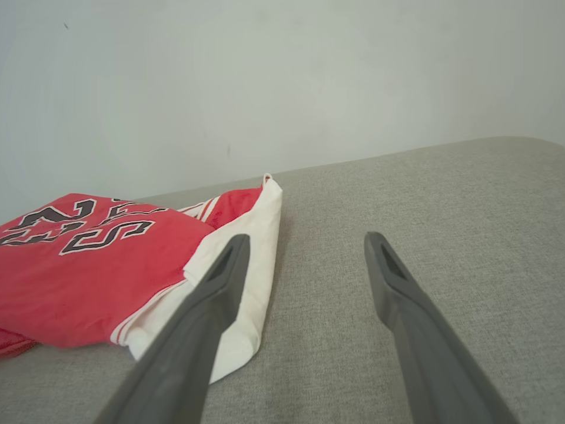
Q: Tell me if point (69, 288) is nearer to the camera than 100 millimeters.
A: nope
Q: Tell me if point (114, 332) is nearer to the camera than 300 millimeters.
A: yep
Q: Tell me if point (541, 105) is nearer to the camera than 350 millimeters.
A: nope
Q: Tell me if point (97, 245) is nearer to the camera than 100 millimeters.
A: nope
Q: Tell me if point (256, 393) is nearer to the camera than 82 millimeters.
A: nope
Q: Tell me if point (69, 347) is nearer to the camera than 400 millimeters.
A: yep
